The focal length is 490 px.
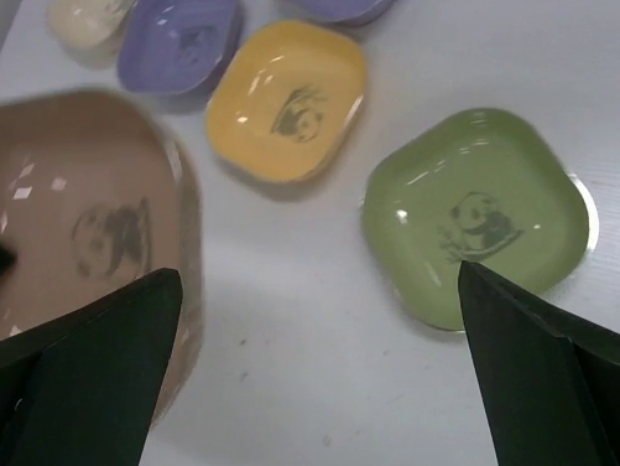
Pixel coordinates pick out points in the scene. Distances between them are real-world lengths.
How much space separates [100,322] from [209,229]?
36.7cm

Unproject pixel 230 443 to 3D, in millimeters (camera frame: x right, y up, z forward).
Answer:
(-64, -171, 410)

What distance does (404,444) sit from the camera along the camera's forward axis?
350mm

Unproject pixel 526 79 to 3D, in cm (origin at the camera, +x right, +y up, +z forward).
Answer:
(16.8, 11.8, 36.4)

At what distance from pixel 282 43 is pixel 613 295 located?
340 mm

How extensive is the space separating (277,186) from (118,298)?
33.1 cm

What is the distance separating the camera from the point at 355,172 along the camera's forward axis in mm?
411

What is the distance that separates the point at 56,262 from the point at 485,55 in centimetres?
33.9

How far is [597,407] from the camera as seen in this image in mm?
70

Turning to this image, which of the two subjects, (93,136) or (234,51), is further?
(234,51)

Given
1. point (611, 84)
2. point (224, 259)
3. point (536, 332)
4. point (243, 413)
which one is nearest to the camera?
point (536, 332)

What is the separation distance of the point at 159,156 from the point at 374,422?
0.253 m

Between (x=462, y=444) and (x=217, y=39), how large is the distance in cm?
44.3

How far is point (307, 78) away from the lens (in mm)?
449

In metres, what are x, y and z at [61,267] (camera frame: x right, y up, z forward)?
(-0.124, -0.017, 0.250)

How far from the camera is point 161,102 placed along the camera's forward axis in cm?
53.2

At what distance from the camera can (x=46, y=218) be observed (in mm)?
251

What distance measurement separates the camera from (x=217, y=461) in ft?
1.351

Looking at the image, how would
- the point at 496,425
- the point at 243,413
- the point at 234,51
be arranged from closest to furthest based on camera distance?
the point at 496,425 < the point at 243,413 < the point at 234,51

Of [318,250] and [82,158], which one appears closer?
[82,158]

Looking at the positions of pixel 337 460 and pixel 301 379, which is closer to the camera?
pixel 337 460

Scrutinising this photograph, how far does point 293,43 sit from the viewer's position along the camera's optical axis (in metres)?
0.442

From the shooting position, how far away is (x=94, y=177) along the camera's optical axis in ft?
0.780
